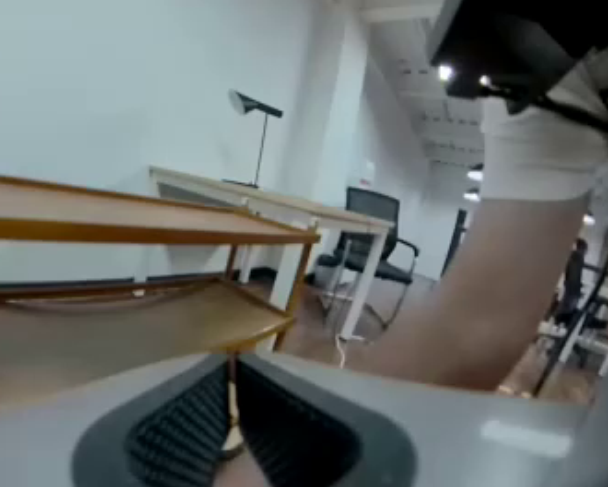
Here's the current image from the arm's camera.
Input: Which is nearer to the camera, would you say: pixel (258, 82) or pixel (367, 106)? Return JSON.
Output: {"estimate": "pixel (258, 82)"}
Input: How far is pixel (258, 82) from pixel (424, 96)? I need it in feet. Return JSON.
Output: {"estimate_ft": 12.1}
Input: nearer the camera? pixel (109, 82) or pixel (233, 35)
Return JSON.
Output: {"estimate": "pixel (109, 82)"}
Input: In this image, which is closer: pixel (424, 96) or pixel (400, 2)? Return JSON.
Output: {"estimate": "pixel (400, 2)"}
Input: How far off is pixel (240, 74) from whoever took this picture? I need it in feet. Return JSON.
Output: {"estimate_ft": 4.9}
Input: Distance between pixel (400, 2) and pixel (367, 106) please
I need it in feet. Return JSON.
Output: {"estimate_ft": 4.3}
Input: What is the direct line distance between pixel (240, 74) and pixel (233, 35)? I need it in feet. Return JSON.
Output: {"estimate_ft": 0.8}
